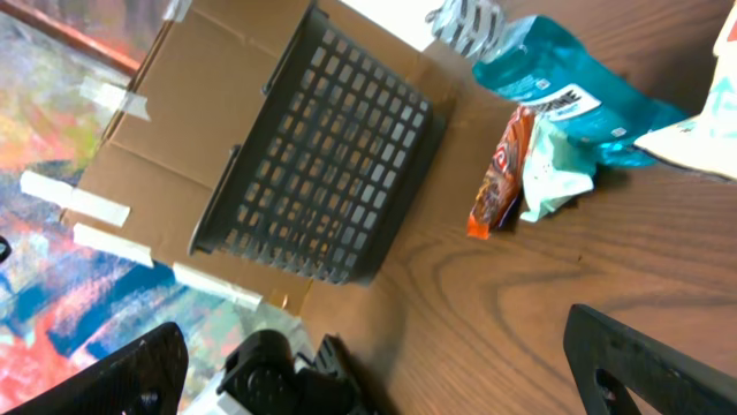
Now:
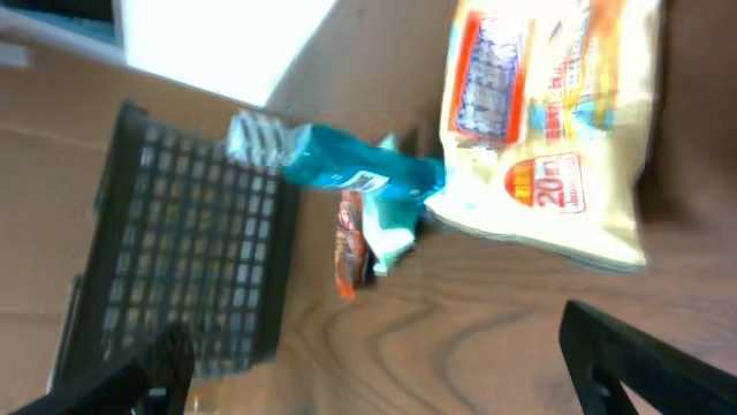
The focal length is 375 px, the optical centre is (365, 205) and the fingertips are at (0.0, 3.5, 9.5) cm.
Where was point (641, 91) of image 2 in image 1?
out of view
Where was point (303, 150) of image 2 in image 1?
[518, 42]
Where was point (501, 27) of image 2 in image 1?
out of view
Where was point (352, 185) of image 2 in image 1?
[550, 103]
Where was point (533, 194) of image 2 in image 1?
out of view
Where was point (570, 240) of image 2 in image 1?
out of view
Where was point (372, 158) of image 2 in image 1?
[591, 75]
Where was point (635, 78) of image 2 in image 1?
out of view
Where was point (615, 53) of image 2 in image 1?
out of view
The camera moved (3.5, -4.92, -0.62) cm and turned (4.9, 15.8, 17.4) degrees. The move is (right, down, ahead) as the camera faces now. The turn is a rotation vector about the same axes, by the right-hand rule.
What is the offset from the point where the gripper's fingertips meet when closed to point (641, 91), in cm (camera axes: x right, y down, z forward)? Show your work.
In image 1: out of view, so can't triangulate
Depth by eye ~ 16.9 cm
Right of the camera ~ 12.7 cm
Down from the camera ~ -5.2 cm
From the fingertips = (right, down, depth) - fingertips = (12.7, -5.2, 16.9) - (0.0, 3.5, 9.5) = (12.7, -8.7, 7.4) cm
Would closing now pinch that exact spot? no
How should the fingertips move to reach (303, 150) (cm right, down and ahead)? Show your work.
In image 1: (518, 42)
Lens distortion: small
Corrected for the turn = (518, 42) rotated by (-4.9, -15.8, -17.4) degrees = (360, 66)
Shift in y = 66 - 150 = -84 px
Pixels from centre = 66 - 205 = -139 px
Depth = (focal length * move down - pixels from centre * move ahead) / shift = (375 * (-4.92) - (-139) * (-0.62)) / (-84) = (-1845 - 86.18) / (-84) = -1931.18 / (-84) = 23.0 cm
Right of the camera = (x - centre x) * depth / focal length = (303 - 365) * 23.0 / 375 = -3.8 cm
Down from the camera = (y - centre y) * depth / focal length = (150 - 205) * 23.0 / 375 = -3.4 cm
From the fingertips = (right, down, depth) - fingertips = (-3.8, -3.4, 23.0) - (0.0, 3.5, 9.5) = (-3.8, -6.9, 13.5) cm
Would closing now pinch that exact spot? no
